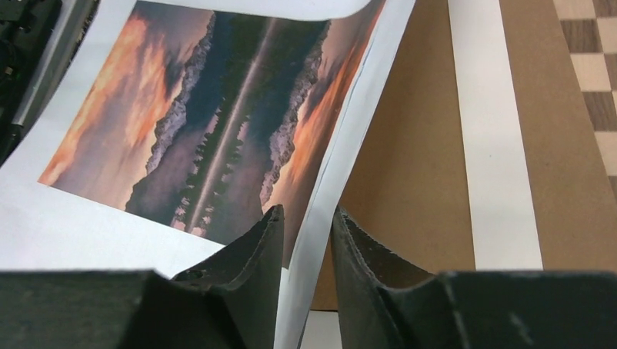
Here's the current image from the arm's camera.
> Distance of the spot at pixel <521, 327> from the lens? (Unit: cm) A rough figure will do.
3
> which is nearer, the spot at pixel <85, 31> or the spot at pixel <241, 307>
spot at pixel <241, 307>
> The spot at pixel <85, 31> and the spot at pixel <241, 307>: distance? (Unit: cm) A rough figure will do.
38
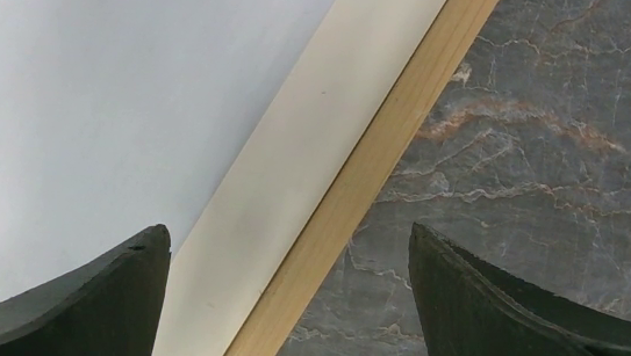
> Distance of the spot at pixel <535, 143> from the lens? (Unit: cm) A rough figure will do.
24
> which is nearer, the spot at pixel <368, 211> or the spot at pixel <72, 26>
spot at pixel <72, 26>
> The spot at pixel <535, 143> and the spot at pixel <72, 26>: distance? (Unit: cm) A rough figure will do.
20
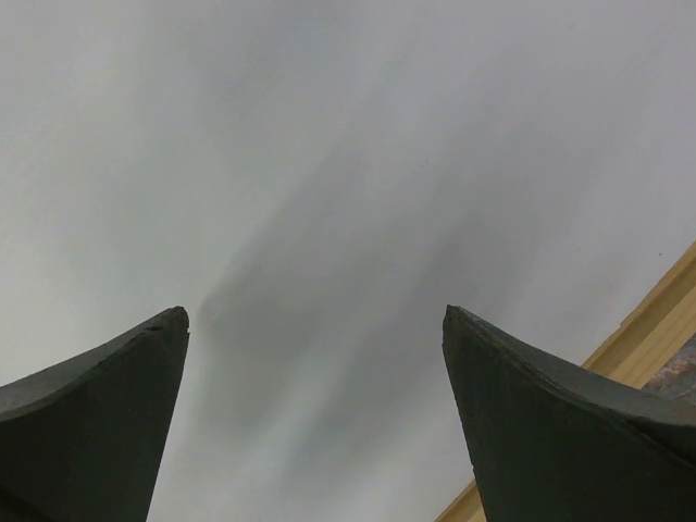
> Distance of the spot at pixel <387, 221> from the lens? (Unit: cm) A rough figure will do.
18
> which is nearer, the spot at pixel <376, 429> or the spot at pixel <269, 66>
spot at pixel <269, 66>
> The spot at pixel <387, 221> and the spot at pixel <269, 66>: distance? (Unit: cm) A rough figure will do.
7
